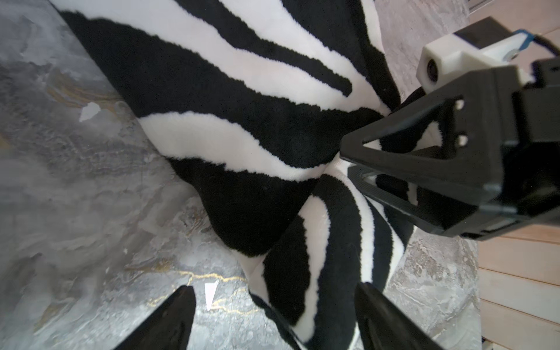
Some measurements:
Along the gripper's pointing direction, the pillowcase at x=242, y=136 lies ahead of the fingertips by 7.4 cm.
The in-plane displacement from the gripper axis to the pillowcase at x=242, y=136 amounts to 2.4 cm left and 4.9 cm up.
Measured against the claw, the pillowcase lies left.
